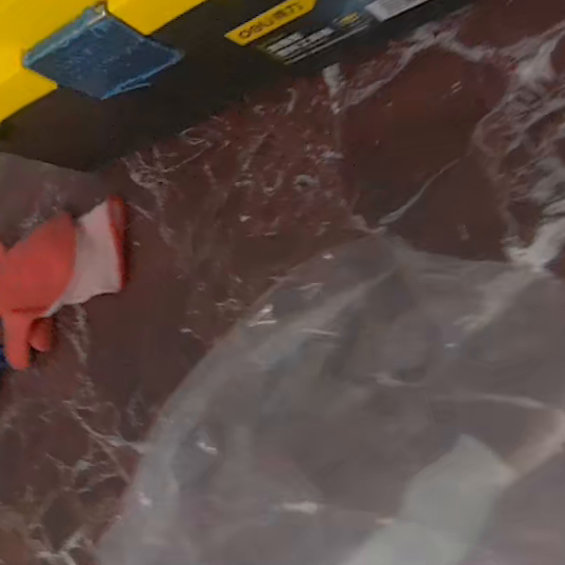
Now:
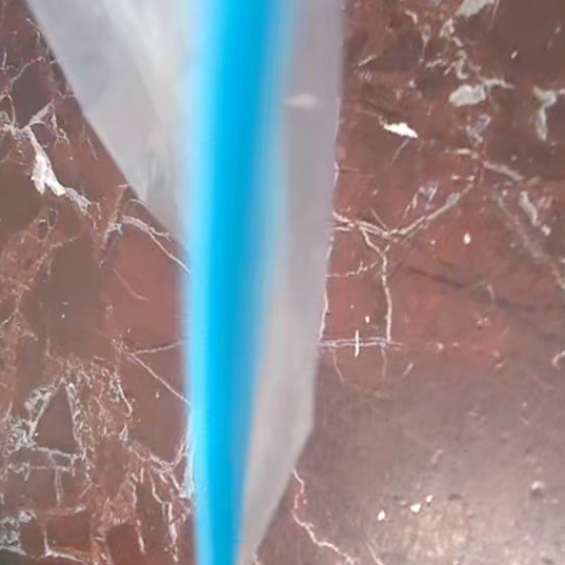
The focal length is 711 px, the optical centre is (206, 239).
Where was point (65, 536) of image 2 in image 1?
out of view
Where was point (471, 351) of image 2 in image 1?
out of view
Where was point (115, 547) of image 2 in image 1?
out of view
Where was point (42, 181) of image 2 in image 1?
out of view
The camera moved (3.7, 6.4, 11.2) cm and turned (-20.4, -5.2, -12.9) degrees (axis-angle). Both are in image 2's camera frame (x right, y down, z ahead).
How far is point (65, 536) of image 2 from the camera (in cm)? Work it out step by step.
In image 1: out of view, so can't triangulate
Depth ≈ 41.6 cm
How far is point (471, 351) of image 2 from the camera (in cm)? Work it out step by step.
In image 1: out of view, so can't triangulate
Depth ≈ 24.9 cm
